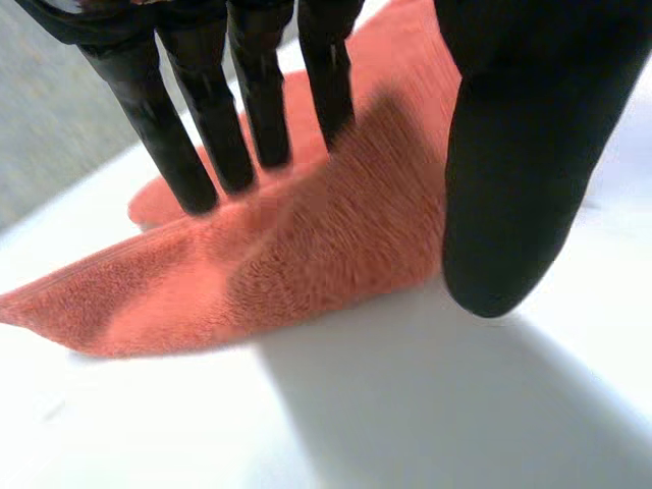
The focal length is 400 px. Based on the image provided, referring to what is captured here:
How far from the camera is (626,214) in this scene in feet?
0.751

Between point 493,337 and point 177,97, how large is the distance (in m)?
0.664

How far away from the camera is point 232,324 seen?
0.864 ft

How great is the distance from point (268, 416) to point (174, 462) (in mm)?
60

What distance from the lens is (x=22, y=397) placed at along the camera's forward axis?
0.292m

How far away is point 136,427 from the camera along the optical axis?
0.249 m

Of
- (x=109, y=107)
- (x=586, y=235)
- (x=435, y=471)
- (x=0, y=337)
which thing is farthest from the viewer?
(x=109, y=107)

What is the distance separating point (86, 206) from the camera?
563mm

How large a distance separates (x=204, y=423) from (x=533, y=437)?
17.5 centimetres

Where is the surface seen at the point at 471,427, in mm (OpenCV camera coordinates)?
(67, 84, 185)

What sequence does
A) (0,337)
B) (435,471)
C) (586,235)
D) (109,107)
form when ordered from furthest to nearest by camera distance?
(109,107)
(0,337)
(586,235)
(435,471)

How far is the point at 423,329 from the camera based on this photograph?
22.5 cm

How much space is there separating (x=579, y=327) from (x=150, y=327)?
267 mm

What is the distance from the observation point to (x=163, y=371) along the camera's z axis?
0.888 feet

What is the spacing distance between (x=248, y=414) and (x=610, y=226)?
0.769 feet

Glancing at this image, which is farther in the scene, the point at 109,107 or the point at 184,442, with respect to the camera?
the point at 109,107

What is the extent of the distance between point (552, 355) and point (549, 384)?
15 mm

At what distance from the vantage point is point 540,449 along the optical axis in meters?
0.171

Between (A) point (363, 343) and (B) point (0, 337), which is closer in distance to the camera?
(A) point (363, 343)

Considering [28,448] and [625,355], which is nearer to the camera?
[625,355]

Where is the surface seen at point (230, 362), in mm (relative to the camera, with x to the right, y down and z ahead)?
(-62, 73, 256)

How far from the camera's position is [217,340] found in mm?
270

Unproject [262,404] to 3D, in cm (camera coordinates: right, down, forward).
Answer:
(-3.7, 9.1, 23.0)
